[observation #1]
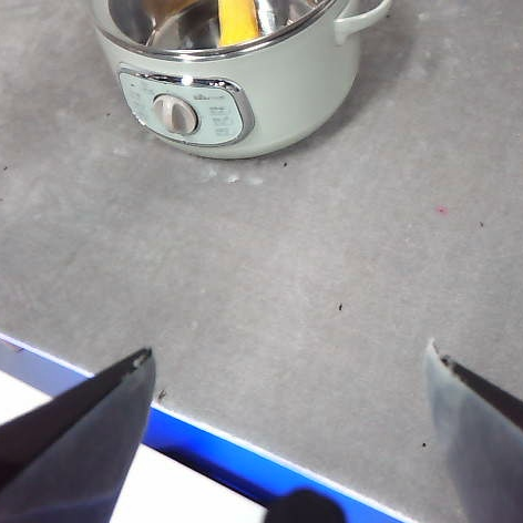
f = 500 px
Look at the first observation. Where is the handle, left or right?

right

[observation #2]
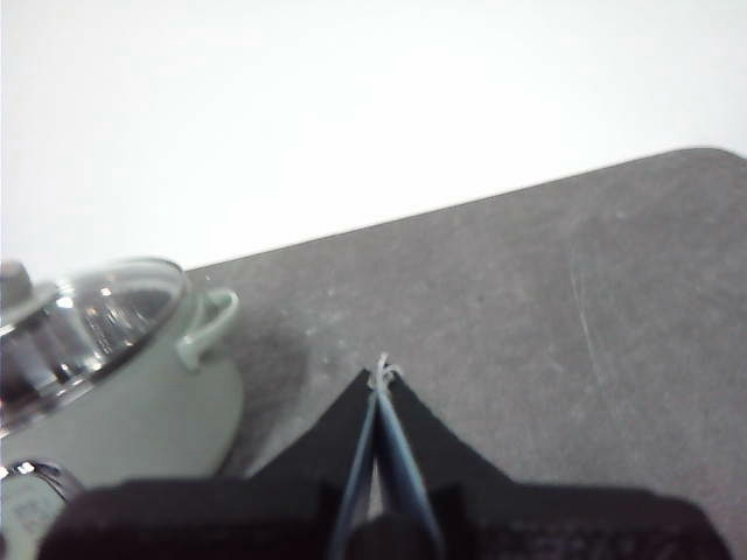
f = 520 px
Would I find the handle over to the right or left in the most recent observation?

left

